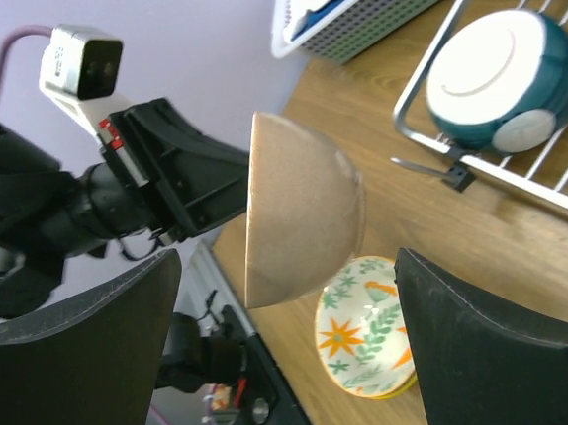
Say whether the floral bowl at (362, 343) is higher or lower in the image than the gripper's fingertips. The floral bowl at (362, 343) is lower in the image.
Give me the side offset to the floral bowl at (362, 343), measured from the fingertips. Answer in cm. 6.6 centimetres right or so.
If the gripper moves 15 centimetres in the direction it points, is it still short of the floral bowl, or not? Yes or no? no
